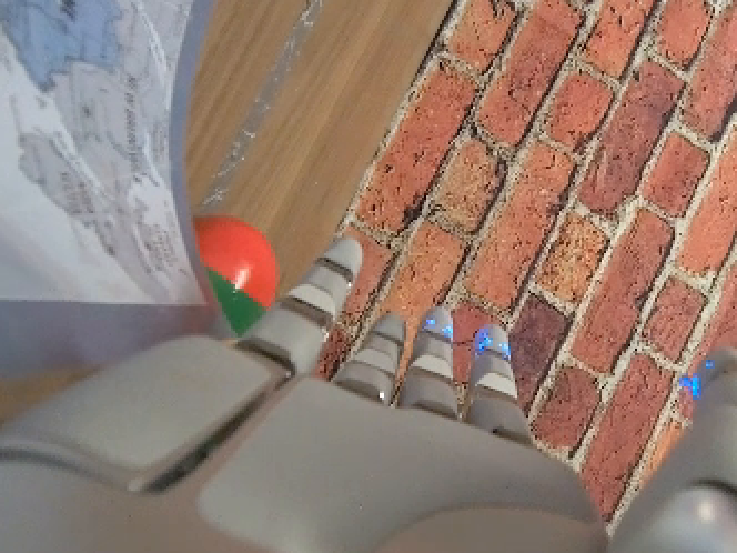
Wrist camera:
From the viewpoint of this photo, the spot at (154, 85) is 19 centimetres away.
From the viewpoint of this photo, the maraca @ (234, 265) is 24 centimetres away.
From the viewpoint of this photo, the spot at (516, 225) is 53 centimetres away.
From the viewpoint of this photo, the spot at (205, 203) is 29 centimetres away.
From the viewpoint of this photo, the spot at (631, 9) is 54 centimetres away.
